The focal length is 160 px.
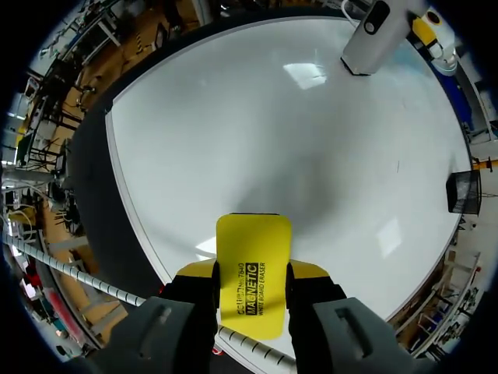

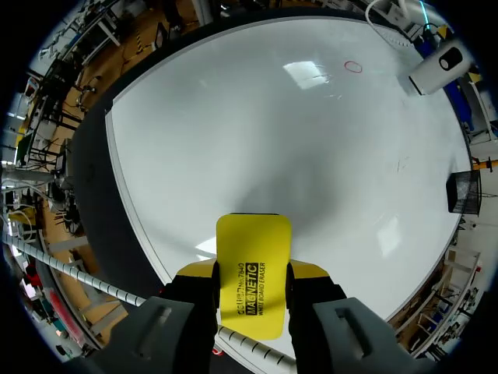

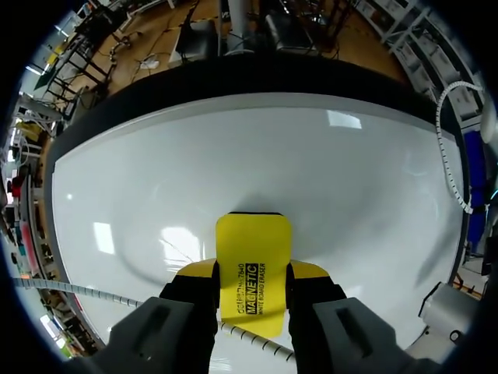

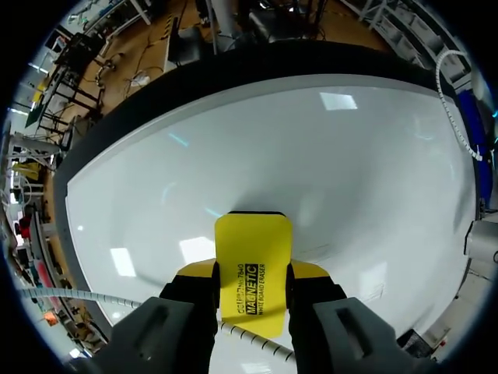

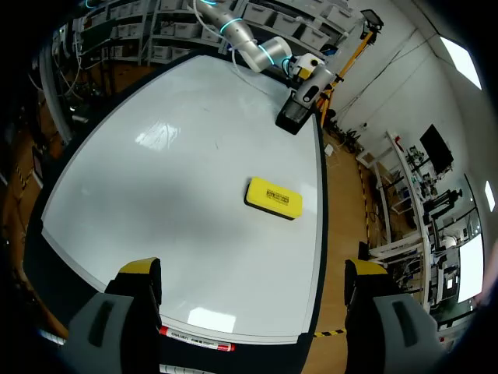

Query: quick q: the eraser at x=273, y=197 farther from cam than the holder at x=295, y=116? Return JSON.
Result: {"answer": false}
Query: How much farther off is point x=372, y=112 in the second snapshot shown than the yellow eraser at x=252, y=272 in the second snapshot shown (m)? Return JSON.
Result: {"answer_m": 0.068}
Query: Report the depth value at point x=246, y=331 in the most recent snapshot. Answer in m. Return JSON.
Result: {"answer_m": 0.191}
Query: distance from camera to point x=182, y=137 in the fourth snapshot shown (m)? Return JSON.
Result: {"answer_m": 0.129}
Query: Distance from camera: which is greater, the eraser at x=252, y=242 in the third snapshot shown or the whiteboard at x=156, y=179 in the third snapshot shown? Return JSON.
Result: {"answer": "whiteboard"}
